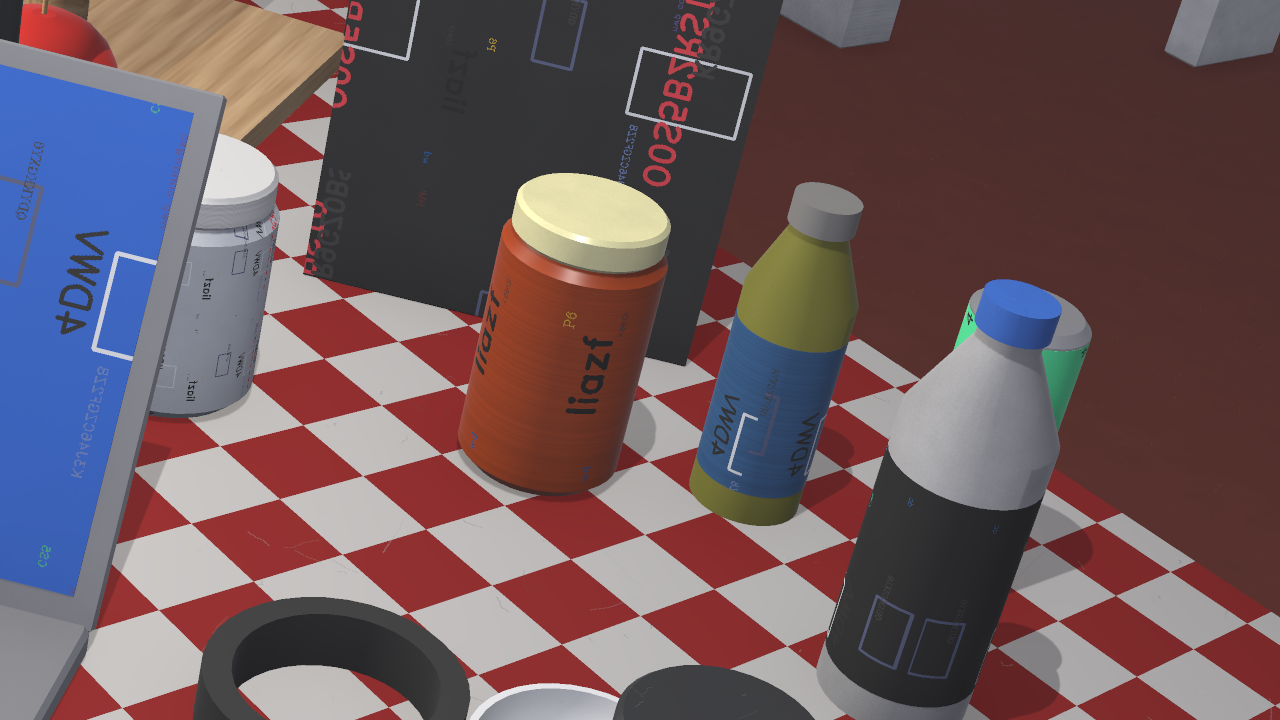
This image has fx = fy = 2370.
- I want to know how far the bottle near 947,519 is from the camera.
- 35.3 in.
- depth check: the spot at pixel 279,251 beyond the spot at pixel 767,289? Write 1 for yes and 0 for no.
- 1
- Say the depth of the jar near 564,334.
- 39.1 in.
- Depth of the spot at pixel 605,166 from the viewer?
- 44.3 in.
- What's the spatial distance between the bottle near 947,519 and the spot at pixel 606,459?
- 7.7 in.
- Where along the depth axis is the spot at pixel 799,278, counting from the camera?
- 39.6 in.
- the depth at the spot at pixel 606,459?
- 40.9 in.
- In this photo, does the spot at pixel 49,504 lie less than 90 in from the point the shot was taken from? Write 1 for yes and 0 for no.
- 1
